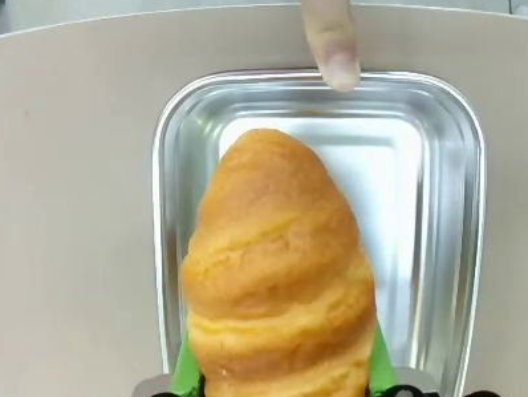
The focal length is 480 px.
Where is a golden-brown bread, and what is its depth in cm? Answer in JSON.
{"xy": [279, 311], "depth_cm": 10.5}
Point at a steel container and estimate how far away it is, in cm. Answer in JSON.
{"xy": [437, 270], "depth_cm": 21.0}
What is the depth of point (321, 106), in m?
0.206
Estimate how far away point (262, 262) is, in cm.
10.3
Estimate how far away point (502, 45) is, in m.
0.207
